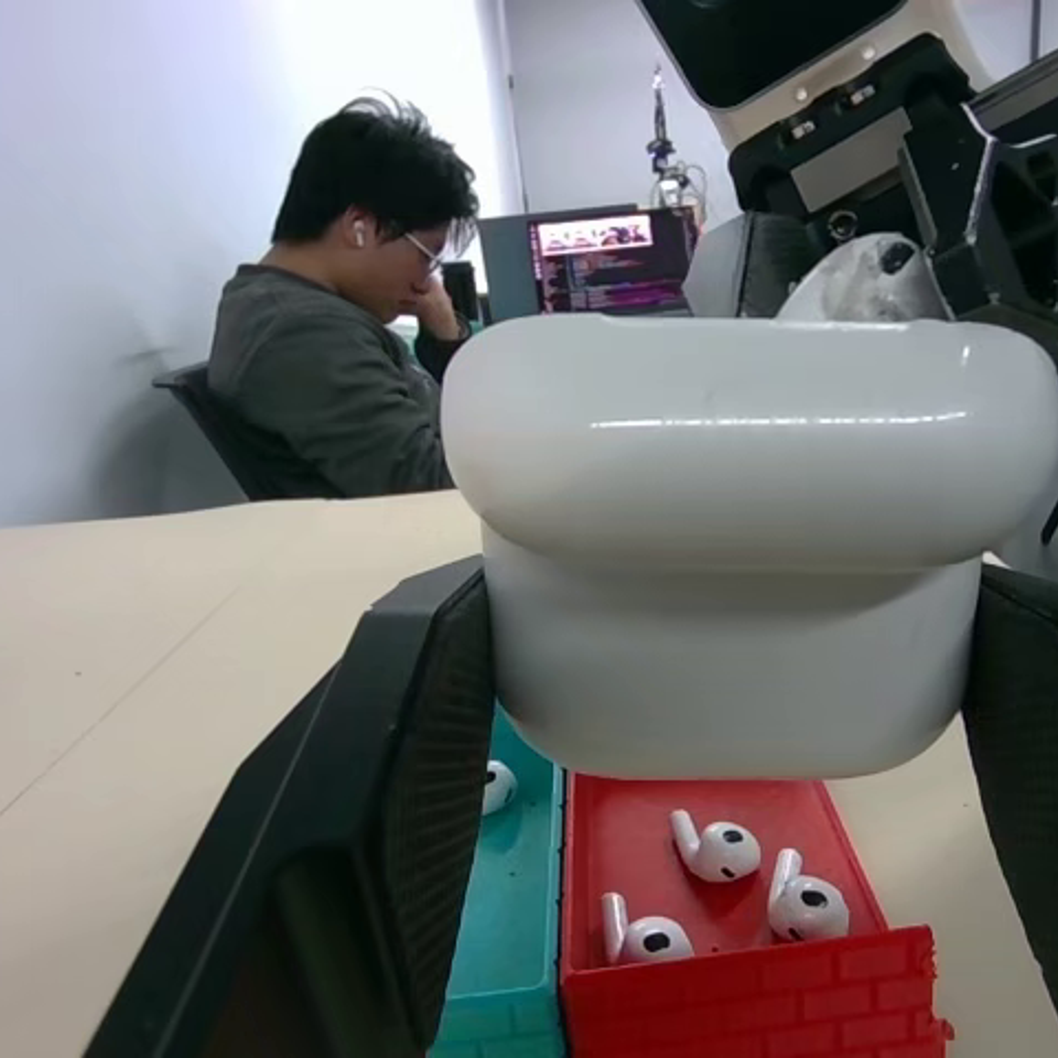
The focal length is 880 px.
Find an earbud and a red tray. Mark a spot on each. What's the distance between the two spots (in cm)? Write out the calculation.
Earbud: at (724, 854), depth ≈ 24.8 cm
Red tray: at (759, 997), depth ≈ 17.0 cm
Difference across the image ≈ 0.1 cm
Depth difference = 24.8 - 17.0 = 7.8 cm
Total distance = √(difference across the image² + depth difference²) = √(0.1² + 7.8²) = 7.8 cm
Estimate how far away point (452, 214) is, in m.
1.03
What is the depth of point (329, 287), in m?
1.02
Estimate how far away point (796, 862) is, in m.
0.24
